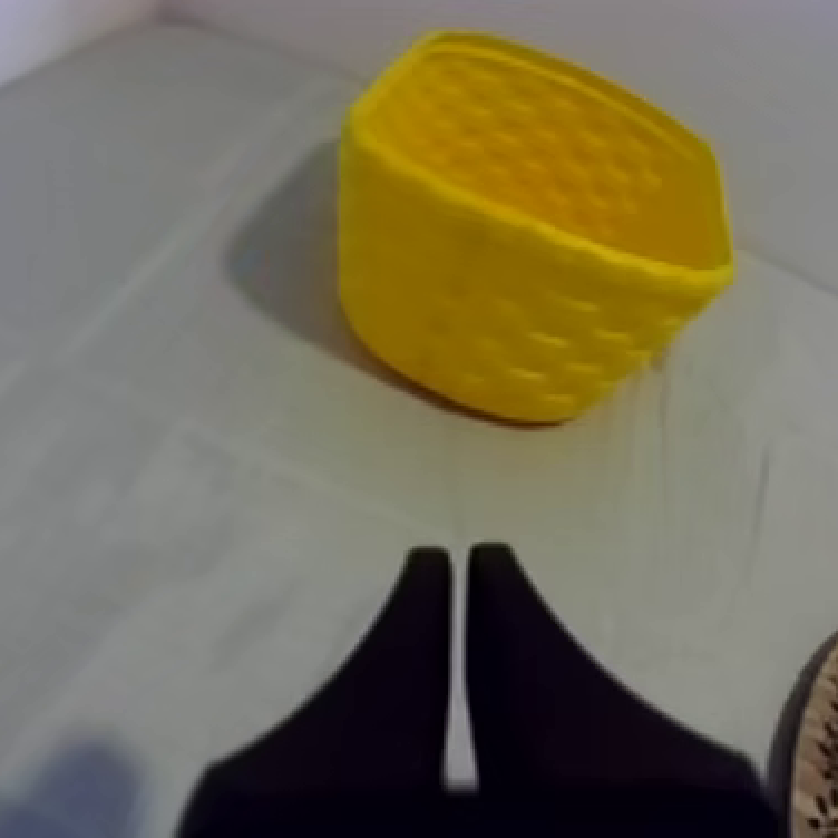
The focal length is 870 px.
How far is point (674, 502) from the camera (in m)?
0.44
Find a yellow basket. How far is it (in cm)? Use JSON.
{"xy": [538, 255], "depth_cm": 35.6}
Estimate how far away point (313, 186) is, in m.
0.56
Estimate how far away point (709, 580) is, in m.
0.41
